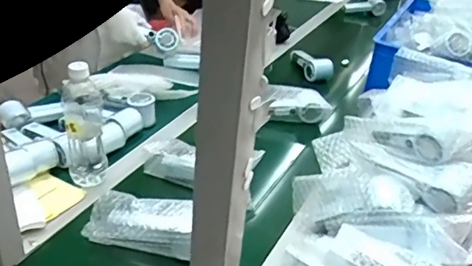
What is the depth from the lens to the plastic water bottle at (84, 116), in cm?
84.4
